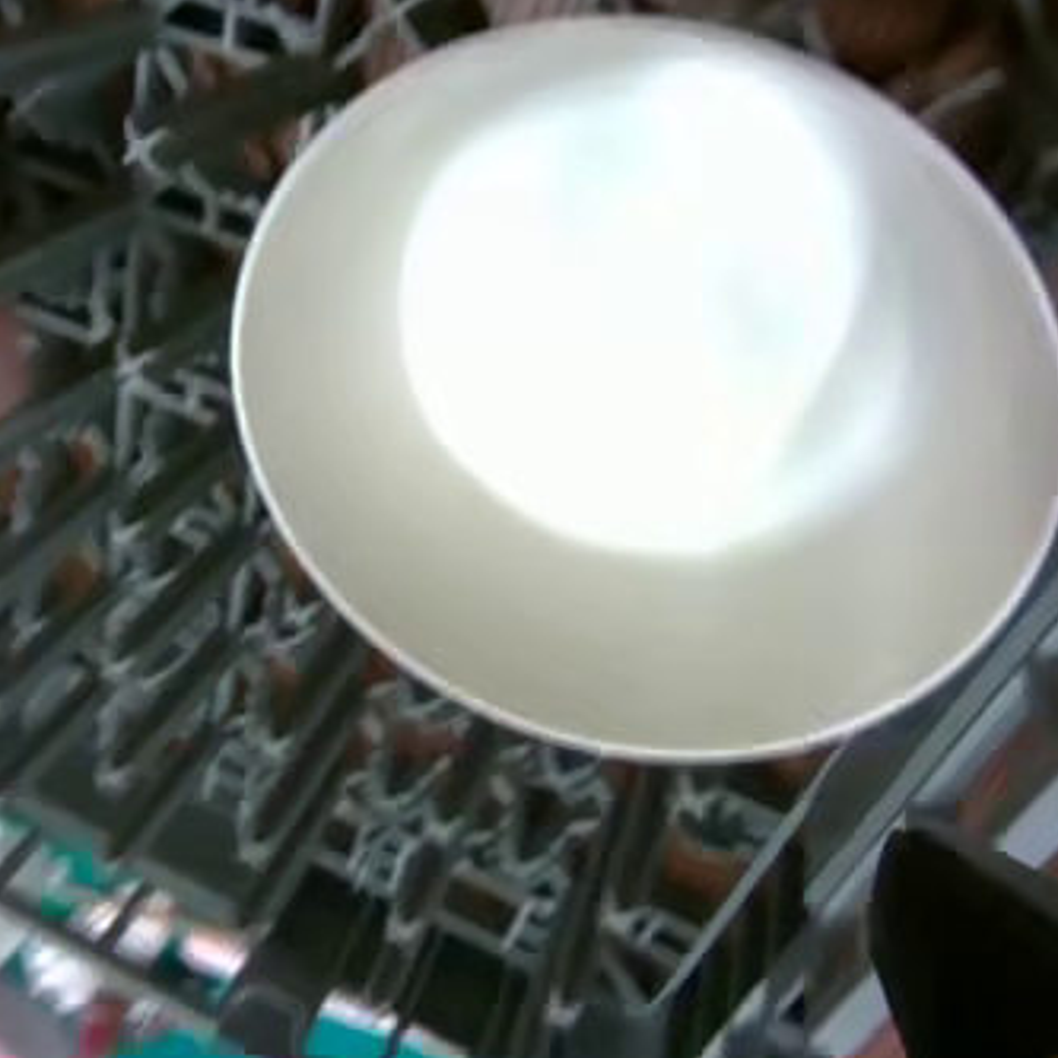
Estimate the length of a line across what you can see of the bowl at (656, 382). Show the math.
True span ≈ 11.8 cm
Edges: (271, 199), (1030, 578)
Span in the image = √((1030 − 271)² + (578 − 199)²) = 848 px
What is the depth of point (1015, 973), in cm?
7.6
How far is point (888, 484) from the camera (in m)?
0.168
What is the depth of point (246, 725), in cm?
41.9
